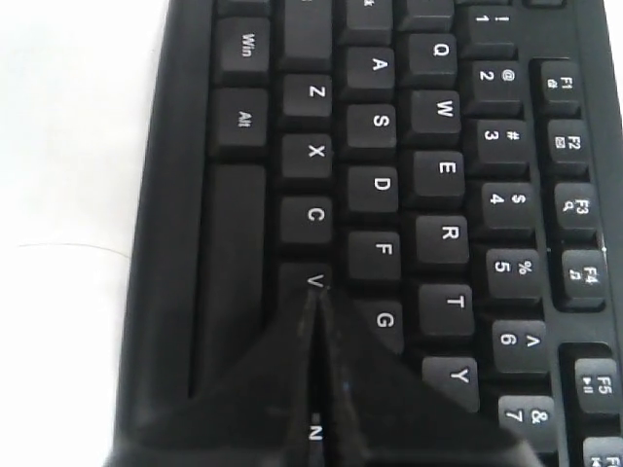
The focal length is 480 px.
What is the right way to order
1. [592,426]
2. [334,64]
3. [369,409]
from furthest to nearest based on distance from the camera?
[334,64] → [592,426] → [369,409]

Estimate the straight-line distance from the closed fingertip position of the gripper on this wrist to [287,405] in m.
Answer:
0.055

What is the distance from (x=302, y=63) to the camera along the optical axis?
14.2 centimetres

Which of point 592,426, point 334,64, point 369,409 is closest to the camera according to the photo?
point 369,409

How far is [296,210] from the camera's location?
132mm

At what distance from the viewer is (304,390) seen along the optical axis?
0.075 metres

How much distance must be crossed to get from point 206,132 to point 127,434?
8.4 centimetres

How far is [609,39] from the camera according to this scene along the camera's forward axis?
14.9 centimetres

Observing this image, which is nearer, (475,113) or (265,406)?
(265,406)

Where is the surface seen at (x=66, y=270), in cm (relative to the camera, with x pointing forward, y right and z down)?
(14.6, -7.3, 1.7)

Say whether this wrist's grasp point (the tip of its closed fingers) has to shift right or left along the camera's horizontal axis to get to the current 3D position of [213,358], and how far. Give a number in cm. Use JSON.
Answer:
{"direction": "left", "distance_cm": 2.7}

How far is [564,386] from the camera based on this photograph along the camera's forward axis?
0.124 metres

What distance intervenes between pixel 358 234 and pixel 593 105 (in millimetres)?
81

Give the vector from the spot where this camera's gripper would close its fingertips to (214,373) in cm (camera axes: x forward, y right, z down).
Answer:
(0.3, -2.6, 0.7)

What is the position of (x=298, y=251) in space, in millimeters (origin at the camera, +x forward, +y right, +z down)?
(130, -3, 10)

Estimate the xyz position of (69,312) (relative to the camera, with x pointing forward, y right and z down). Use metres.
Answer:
(0.143, -0.071, 0.029)

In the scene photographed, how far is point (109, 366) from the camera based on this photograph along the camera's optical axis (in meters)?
0.140

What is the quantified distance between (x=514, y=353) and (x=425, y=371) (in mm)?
23

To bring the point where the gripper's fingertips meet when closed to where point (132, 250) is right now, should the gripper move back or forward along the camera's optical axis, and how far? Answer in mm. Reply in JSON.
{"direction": "forward", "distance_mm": 20}

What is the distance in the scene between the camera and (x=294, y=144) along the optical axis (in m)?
0.136

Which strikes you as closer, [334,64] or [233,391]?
[233,391]

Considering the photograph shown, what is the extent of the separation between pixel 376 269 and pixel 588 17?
4.12 inches

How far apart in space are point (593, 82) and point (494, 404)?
98mm

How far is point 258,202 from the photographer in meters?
0.133

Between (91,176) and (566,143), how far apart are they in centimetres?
14.2

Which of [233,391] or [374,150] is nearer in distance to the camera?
[233,391]

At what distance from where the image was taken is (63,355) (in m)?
0.141
